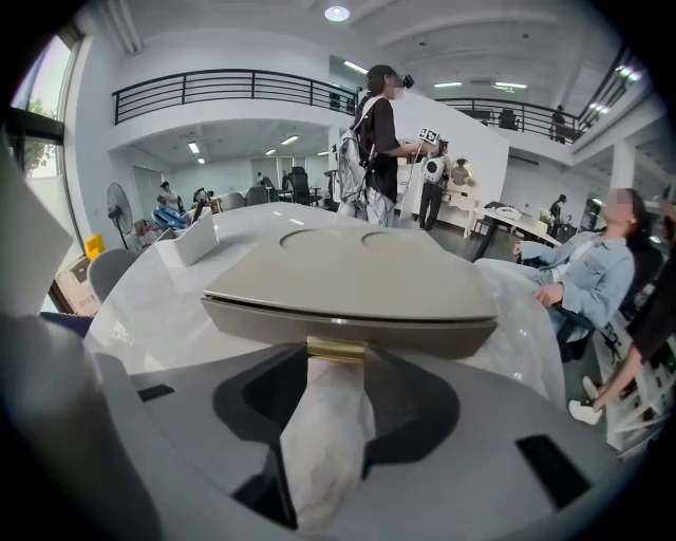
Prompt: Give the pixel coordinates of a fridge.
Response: I can't find the fridge in this picture.

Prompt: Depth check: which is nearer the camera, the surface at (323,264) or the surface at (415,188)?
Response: the surface at (323,264)

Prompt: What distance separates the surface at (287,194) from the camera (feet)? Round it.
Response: approximately 11 feet

